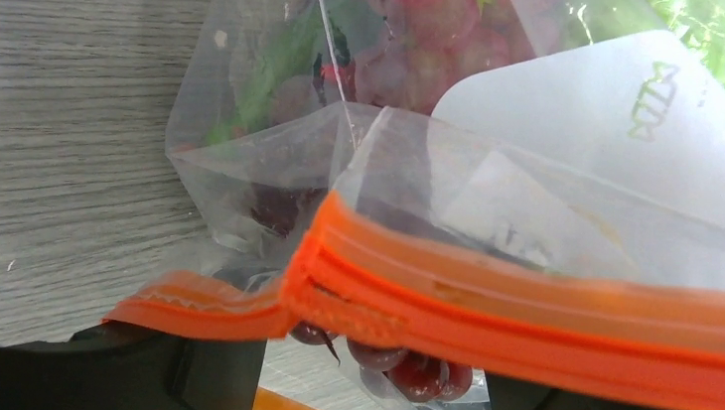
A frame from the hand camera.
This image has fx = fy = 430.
Pixel (301,23) appears at a camera distance of 12.9 cm.
The real-world distance between pixel (301,23) and pixel (52,18) is approximately 6.5 cm.
As the crow flies, pixel (28,154) to pixel (26,24) is 3.5 cm.
